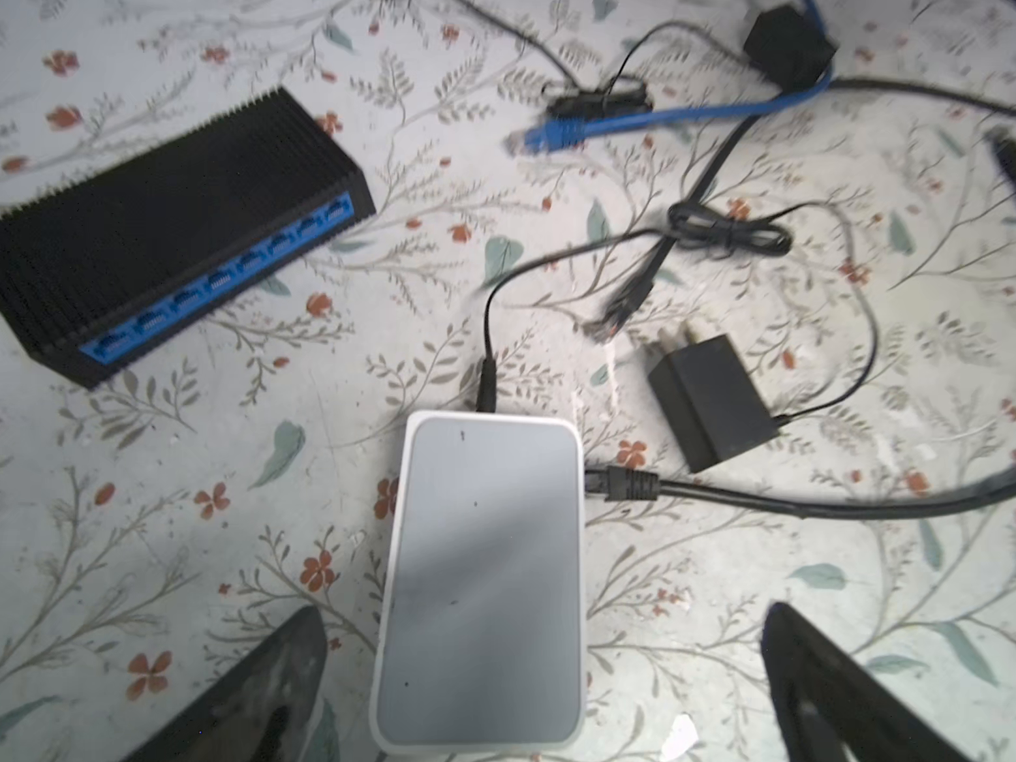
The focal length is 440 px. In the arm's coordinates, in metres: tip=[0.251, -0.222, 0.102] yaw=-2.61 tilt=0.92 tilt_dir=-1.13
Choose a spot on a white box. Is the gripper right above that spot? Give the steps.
White box: at (485, 577)
Going straight down, the gripper lands at: (516, 624)
Gap right in the picture ≈ -0.012 m
Gap up in the picture ≈ 0.014 m
Picture right, in the arm's axes = (cos(yaw), sin(yaw)) = (cos(-2.61), sin(-2.61)) = (-0.862, -0.507)
Picture up, in the arm's axes = (-sin(yaw), cos(yaw)) = (0.507, -0.862)
Move = gap right × picture right + gap up × picture up = -0.012 × (-0.862, -0.507) + 0.014 × (0.507, -0.862) = (0.017, -0.006) m
Goal = tip + move = (0.251, -0.222) + (0.017, -0.006) = (0.268, -0.228) m
Length of the move = √(0.017² + (-0.006)²) = 0.018 m
Lined up (within 0.02 m)? 0.018 < 0.02, so yes
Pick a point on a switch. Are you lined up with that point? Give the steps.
Switch: at (145, 232)
Going straight down, the gripper lands at: (516, 624)
Gap right in the picture ≈ -0.156 m
Gap up in the picture ≈ 0.135 m
Picture right, in the arm's axes = (cos(yaw), sin(yaw)) = (cos(-2.61), sin(-2.61)) = (-0.862, -0.507)
Picture up, in the arm's axes = (-sin(yaw), cos(yaw)) = (0.507, -0.862)
Move = gap right × picture right + gap up × picture up = -0.156 × (-0.862, -0.507) + 0.135 × (0.507, -0.862) = (0.203, -0.037) m
Goal = tip + move = (0.251, -0.222) + (0.203, -0.037) = (0.454, -0.259) m
Length of the move = √(0.203² + (-0.037)²) = 0.206 m
Lined up (within 0.02 m)? 0.206 ≥ 0.02, so no
